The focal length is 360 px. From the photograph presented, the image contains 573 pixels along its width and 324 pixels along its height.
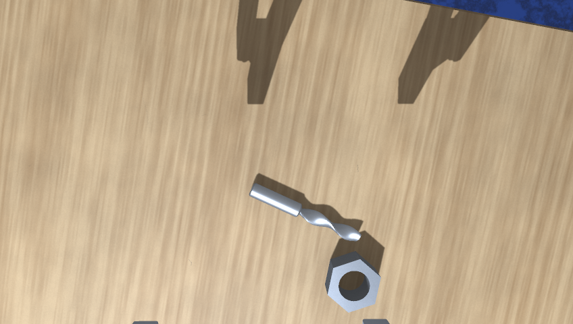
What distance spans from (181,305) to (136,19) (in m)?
0.199

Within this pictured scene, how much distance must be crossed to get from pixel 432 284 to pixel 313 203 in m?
0.102

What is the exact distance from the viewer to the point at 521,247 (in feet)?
0.838

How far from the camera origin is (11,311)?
0.259 meters

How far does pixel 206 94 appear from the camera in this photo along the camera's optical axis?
0.811ft

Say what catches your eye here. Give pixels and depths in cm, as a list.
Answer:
- nut [359,293]: 24.9 cm

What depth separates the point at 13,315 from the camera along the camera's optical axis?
25.9cm

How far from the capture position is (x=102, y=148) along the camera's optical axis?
25.0 centimetres

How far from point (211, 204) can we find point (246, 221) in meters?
0.027

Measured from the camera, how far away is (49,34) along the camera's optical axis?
244 millimetres

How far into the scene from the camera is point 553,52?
0.804 feet

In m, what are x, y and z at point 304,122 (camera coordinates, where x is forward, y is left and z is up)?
(0.249, -0.012, 0.027)

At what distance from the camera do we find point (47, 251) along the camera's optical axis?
25.6 centimetres

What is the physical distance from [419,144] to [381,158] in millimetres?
28

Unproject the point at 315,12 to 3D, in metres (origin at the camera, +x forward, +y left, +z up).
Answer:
(0.243, -0.019, 0.100)
